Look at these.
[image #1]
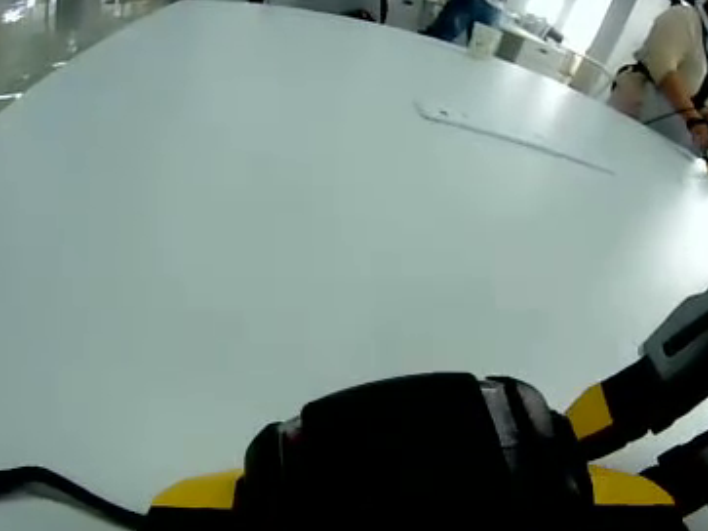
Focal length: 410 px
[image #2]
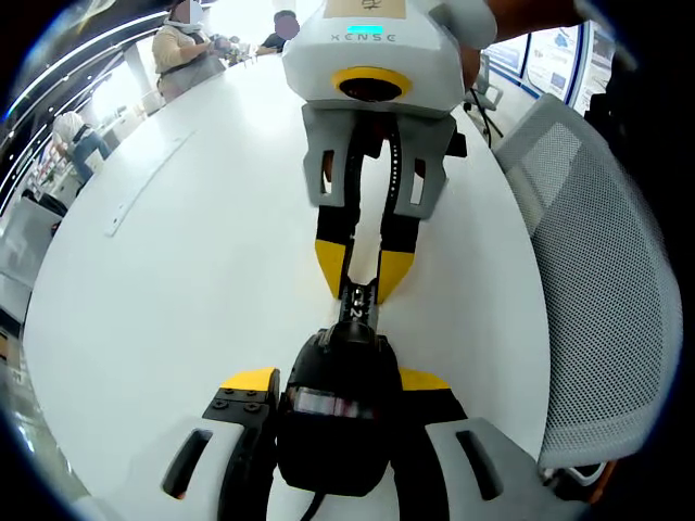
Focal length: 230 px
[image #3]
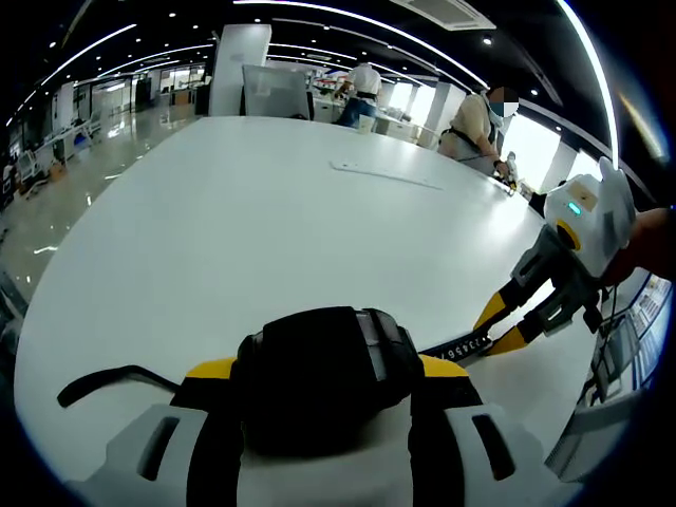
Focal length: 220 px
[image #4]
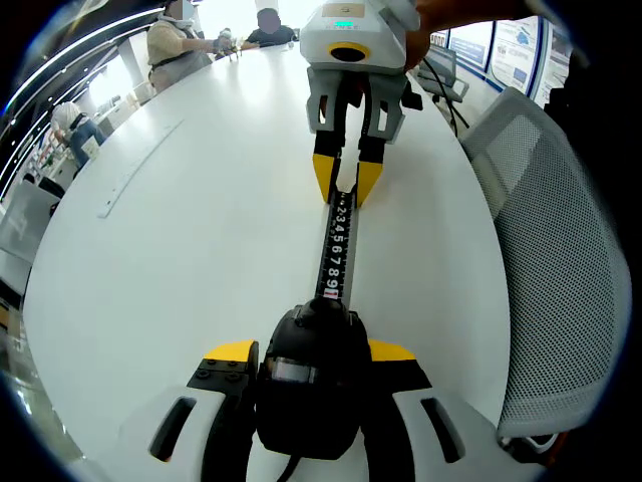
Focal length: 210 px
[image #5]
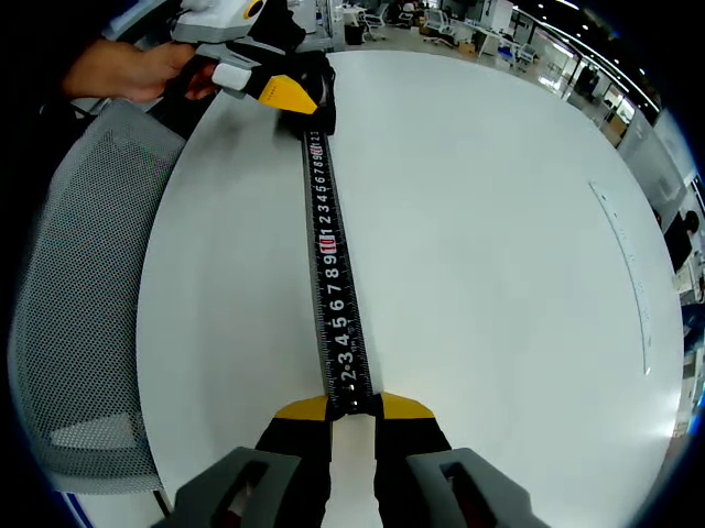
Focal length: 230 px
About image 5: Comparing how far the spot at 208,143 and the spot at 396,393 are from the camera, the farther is the spot at 208,143.
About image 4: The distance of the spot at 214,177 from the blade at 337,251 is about 192 mm.
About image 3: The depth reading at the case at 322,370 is 72 mm.
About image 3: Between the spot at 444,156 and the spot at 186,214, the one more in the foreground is the spot at 186,214.
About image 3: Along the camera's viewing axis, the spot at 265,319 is 167 mm out.
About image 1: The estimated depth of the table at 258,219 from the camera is 245 mm.
